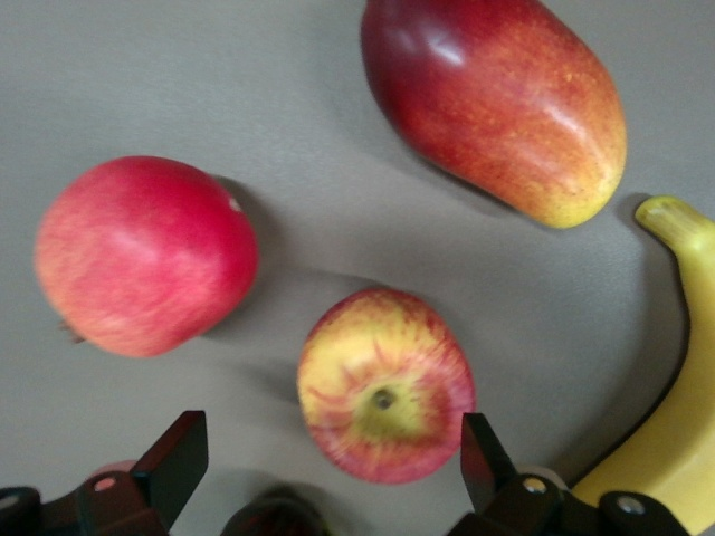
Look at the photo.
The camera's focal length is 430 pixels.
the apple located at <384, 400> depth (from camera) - 161 mm
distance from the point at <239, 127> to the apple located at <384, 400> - 138 mm
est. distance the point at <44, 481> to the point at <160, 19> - 245 mm
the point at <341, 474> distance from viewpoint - 228 mm
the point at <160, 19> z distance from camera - 194 mm
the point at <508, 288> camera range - 211 mm
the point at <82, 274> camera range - 144 mm
